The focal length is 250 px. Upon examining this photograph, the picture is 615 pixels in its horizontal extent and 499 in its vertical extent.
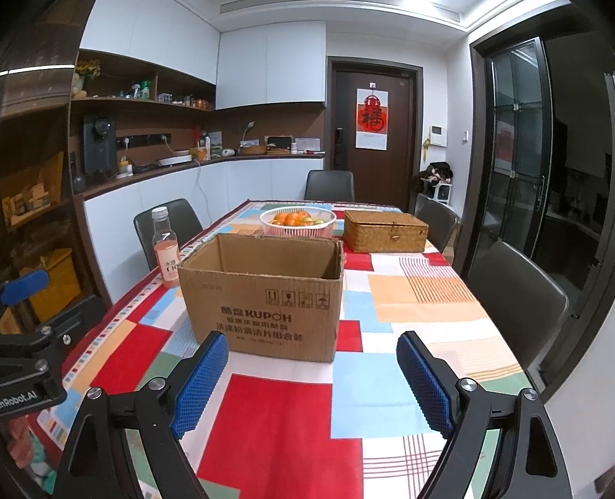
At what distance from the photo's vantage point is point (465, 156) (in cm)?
174.0

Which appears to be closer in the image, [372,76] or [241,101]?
[241,101]

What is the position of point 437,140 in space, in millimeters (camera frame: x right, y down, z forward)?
(1330, -1156, 2114)

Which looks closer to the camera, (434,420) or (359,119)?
(434,420)

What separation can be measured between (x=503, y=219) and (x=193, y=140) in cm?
287.7

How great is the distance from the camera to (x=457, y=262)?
1.988 metres

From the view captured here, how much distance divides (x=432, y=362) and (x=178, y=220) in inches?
47.11

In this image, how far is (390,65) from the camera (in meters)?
1.869

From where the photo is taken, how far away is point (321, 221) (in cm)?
87.8

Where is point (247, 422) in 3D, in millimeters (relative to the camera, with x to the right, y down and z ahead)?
(-79, 222, 254)

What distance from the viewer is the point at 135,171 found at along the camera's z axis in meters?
1.337

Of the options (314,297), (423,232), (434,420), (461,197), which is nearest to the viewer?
(434,420)

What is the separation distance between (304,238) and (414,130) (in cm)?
242.7

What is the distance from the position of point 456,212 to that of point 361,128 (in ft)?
4.236

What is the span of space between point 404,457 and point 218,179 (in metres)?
2.179

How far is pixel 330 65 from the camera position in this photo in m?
1.978

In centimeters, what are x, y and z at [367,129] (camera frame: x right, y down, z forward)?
(62.6, -128.5, 235.2)

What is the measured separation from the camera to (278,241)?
17.26 inches

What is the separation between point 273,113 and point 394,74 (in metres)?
1.371

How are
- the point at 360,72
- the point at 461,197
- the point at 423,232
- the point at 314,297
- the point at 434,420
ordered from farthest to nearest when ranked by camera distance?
1. the point at 360,72
2. the point at 461,197
3. the point at 423,232
4. the point at 314,297
5. the point at 434,420

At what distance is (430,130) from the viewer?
6.869 ft

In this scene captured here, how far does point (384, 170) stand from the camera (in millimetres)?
2508
